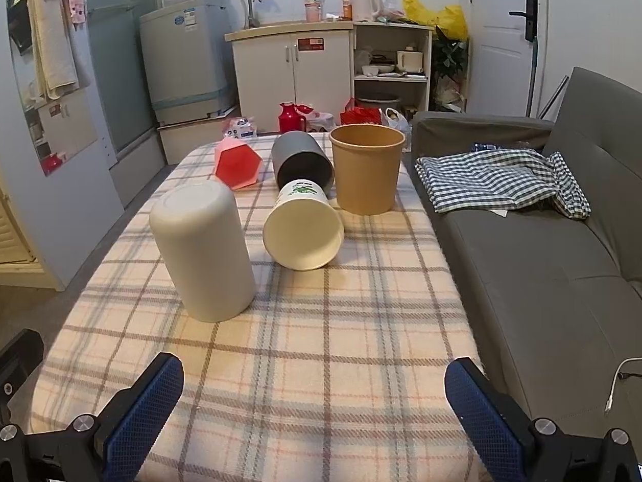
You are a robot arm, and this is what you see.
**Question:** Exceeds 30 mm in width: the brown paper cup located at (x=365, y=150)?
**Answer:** Yes

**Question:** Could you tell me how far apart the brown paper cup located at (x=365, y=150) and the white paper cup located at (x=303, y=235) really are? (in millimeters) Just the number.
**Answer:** 112

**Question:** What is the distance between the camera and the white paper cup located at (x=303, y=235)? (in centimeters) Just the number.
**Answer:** 28.5

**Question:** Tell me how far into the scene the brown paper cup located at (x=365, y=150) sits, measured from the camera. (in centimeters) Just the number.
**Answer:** 30.4

